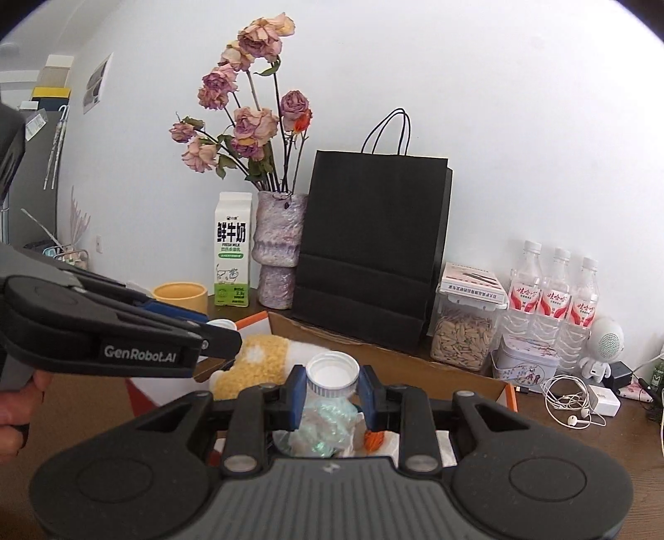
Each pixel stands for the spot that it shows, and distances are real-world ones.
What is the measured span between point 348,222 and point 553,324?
0.411 m

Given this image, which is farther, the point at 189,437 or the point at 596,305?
the point at 596,305

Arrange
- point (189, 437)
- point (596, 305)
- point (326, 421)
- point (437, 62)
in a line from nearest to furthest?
point (189, 437)
point (326, 421)
point (596, 305)
point (437, 62)

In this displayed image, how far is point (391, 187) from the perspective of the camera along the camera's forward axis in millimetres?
477

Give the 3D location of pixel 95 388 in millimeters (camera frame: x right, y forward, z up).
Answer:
(-296, 289, -110)

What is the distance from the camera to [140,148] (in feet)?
3.139

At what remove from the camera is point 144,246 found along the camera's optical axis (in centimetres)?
103.6

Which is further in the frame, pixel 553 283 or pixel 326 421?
pixel 553 283

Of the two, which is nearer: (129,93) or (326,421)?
(326,421)

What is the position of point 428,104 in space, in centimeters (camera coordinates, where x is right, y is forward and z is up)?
(18.9, 50.3, 38.7)

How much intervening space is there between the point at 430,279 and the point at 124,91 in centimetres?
161.7

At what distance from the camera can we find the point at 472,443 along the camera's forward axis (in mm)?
65

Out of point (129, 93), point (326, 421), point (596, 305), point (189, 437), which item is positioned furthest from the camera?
point (129, 93)

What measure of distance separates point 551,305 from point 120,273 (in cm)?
155.8

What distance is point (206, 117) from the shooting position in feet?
2.530

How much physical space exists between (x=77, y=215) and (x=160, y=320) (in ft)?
6.835

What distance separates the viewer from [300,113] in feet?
1.436

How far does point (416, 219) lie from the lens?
0.464 meters

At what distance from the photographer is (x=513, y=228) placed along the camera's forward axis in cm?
48.8

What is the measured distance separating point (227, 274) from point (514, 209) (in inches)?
22.54

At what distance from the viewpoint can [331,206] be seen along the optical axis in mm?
533

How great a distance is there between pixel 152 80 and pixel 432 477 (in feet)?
4.828

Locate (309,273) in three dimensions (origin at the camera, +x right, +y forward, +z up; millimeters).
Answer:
(-43, 580, 49)
